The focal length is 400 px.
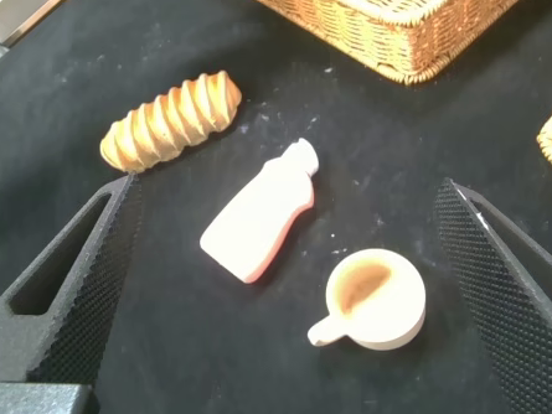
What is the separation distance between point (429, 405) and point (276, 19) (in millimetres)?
386

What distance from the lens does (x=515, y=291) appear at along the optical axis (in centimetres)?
8.2

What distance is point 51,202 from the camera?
42.4 cm

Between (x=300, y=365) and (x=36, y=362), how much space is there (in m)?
0.225

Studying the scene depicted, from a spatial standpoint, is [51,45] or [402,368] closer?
[402,368]

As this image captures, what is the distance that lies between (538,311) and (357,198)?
0.235 metres

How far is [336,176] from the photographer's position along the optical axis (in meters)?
0.323

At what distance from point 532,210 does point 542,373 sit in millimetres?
224

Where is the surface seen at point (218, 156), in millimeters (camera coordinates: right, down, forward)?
(-54, -47, 374)

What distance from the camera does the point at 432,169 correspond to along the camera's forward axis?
29.9 centimetres

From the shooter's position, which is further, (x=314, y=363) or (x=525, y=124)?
(x=525, y=124)

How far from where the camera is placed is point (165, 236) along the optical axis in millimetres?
354

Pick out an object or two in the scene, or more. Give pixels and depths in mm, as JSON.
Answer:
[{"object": "cup", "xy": [375, 300], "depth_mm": 270}, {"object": "loaf", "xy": [171, 117], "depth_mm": 369}]

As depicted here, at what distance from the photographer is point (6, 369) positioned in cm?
6.3

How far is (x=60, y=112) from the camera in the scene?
0.495 metres

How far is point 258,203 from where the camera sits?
0.996 ft

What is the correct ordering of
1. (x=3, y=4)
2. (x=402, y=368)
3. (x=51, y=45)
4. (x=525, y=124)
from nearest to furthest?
(x=402, y=368) < (x=525, y=124) < (x=51, y=45) < (x=3, y=4)

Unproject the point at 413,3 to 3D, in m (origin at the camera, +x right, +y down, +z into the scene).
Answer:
(0.124, -0.184, 0.368)
